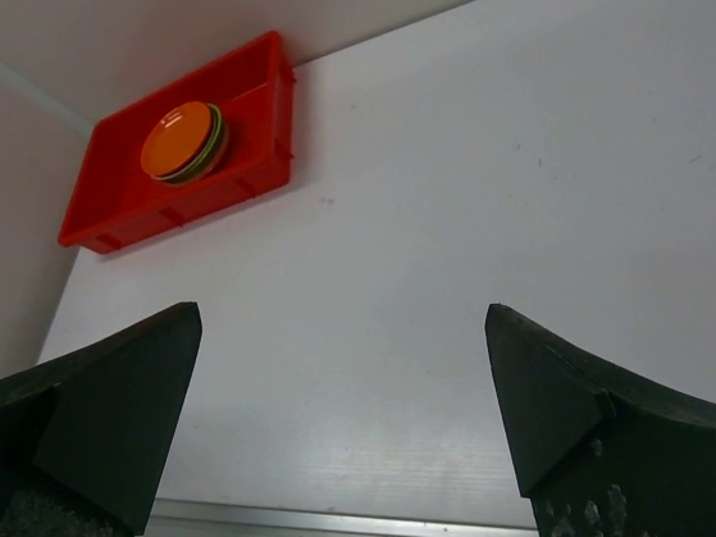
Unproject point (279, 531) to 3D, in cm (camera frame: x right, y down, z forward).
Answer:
(-8.1, 27.0, 52.4)

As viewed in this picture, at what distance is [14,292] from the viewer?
871 mm

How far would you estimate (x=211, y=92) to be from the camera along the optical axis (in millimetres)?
906

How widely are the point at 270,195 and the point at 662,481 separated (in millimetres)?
719

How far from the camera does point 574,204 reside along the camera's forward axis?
52.3 centimetres

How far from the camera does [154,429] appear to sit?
0.119 metres

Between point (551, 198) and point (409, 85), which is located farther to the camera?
point (409, 85)

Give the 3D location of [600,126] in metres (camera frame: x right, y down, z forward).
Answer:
(0.268, -0.157, 0.546)

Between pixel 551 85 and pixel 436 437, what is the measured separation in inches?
17.01

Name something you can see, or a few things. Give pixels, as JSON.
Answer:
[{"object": "bin", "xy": [260, 140]}]

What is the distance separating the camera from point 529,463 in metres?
0.114

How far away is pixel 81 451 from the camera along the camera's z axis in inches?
3.50

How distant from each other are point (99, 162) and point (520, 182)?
76.8 cm

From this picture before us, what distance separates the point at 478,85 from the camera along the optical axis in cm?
65.4

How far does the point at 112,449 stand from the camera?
0.100m

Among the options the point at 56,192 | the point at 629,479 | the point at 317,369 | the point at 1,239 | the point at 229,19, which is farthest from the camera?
the point at 56,192

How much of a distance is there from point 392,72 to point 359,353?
1.408 feet

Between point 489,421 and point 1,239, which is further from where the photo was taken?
point 1,239
